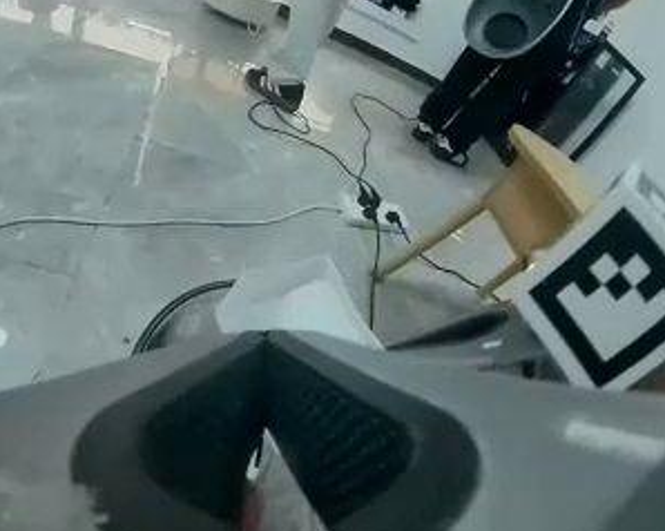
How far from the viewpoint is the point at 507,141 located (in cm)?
219.6

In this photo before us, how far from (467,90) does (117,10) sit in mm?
1678

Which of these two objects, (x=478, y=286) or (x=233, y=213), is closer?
(x=233, y=213)

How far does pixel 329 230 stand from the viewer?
838mm

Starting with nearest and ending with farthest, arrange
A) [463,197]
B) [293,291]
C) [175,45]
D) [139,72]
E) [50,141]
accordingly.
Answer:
1. [293,291]
2. [50,141]
3. [139,72]
4. [175,45]
5. [463,197]

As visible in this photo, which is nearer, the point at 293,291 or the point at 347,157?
the point at 293,291

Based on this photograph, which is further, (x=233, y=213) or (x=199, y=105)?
(x=199, y=105)

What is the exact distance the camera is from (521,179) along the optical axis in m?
0.523

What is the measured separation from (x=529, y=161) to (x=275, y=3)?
1624 millimetres

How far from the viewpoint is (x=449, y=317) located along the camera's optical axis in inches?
35.41

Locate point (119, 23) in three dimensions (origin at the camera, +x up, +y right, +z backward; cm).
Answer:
(88.5, -78.7, -87.4)

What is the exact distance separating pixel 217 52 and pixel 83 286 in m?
1.124

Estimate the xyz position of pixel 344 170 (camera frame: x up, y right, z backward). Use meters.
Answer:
(0.294, 0.045, -1.045)

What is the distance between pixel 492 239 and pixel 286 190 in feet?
2.927

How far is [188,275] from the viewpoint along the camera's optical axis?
1.853 ft

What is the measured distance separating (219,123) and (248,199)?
28.9 cm

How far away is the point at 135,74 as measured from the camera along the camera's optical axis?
76.7 centimetres

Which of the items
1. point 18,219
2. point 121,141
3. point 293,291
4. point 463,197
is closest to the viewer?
point 293,291

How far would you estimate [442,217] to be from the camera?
3.968 feet

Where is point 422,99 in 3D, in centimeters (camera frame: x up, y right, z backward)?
(112.4, 68.0, -219.5)

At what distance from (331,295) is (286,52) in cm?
101.2

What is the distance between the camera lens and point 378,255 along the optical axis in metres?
0.867

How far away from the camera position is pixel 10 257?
38.4cm
